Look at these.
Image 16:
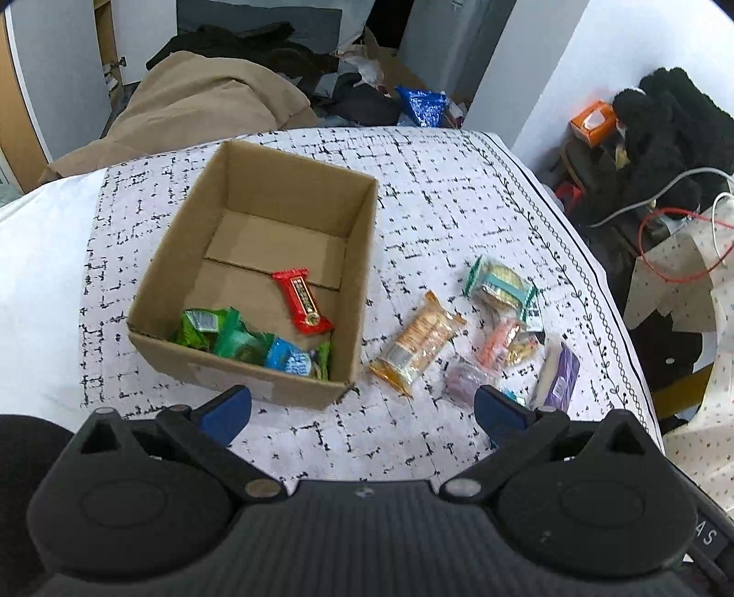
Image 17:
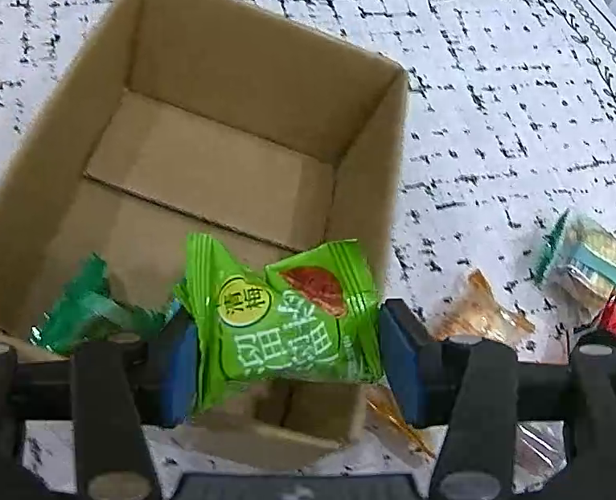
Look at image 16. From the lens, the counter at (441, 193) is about 44.7 cm away.
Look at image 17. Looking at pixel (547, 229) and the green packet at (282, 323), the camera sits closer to the green packet at (282, 323).
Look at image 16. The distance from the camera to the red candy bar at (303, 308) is 30.8 cm.
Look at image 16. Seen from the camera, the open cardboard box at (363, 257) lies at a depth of 27.0 cm.
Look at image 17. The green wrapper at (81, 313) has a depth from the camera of 25.2 cm.
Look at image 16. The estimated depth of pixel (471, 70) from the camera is 110.0 cm.
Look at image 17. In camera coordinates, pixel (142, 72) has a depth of 33.6 cm.
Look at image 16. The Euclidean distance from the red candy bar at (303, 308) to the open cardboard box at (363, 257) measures 7.8 cm.
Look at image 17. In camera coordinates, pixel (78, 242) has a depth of 30.2 cm.
